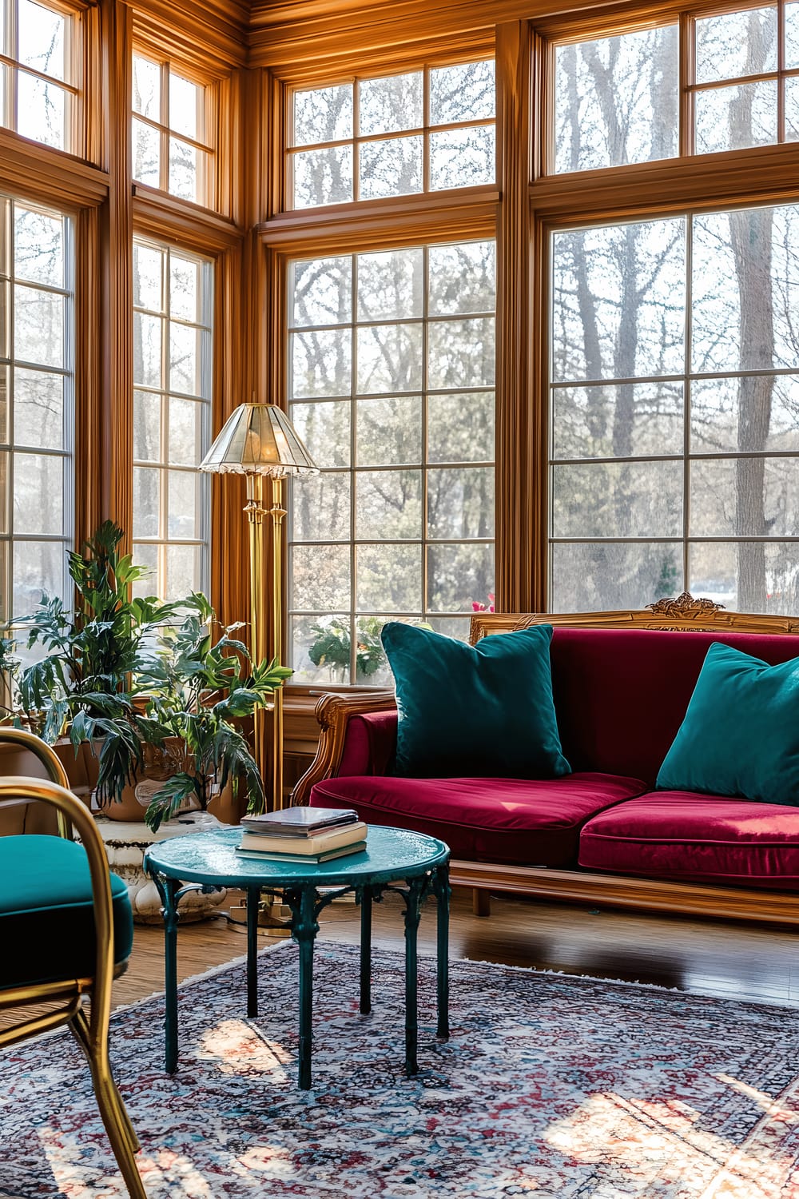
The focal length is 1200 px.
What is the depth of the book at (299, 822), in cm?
250.8
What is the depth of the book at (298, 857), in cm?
247.5
